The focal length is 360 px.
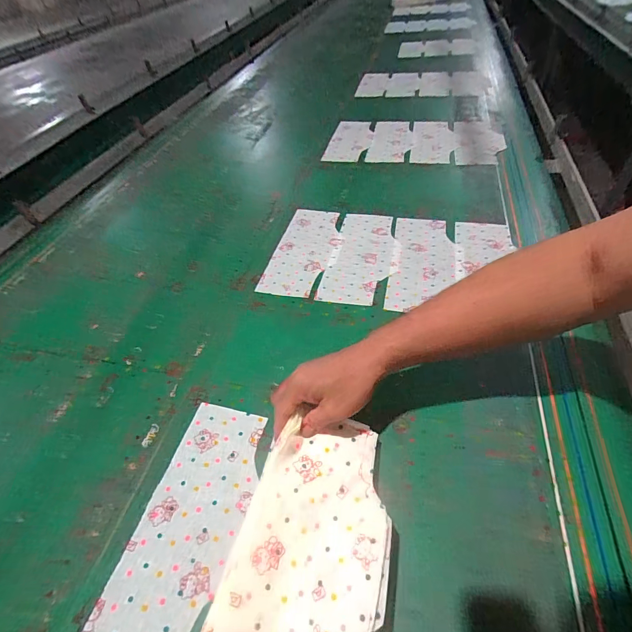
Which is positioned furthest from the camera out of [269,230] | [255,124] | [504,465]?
[255,124]

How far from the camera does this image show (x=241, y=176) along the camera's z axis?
39.47 inches

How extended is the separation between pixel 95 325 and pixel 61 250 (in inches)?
12.18

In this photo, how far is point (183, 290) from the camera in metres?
0.682

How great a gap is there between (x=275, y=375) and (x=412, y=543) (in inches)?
10.96

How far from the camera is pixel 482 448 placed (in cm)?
43.1

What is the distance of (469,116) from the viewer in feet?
3.873

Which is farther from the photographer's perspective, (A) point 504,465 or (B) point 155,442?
(B) point 155,442

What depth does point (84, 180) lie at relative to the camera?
1107 millimetres

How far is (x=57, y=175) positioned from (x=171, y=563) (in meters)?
1.542

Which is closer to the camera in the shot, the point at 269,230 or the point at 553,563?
the point at 553,563

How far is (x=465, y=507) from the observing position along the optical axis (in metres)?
0.390

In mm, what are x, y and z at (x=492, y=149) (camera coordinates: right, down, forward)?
(487, -456, 981)

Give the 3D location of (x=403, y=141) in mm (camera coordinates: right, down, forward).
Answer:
(257, -510, 1057)

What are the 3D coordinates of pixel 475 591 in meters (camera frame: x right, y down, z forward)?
(0.158, 0.274, 0.339)

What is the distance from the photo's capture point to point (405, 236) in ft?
2.429

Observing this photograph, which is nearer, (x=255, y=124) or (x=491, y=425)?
(x=491, y=425)

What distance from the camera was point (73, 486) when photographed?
452mm

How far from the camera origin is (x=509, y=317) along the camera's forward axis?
358 millimetres

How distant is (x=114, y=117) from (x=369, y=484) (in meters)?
1.808

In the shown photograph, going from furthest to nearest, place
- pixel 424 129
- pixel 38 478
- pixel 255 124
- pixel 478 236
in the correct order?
1. pixel 255 124
2. pixel 424 129
3. pixel 478 236
4. pixel 38 478

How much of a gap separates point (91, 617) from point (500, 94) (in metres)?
1.727

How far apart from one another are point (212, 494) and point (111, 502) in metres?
0.125
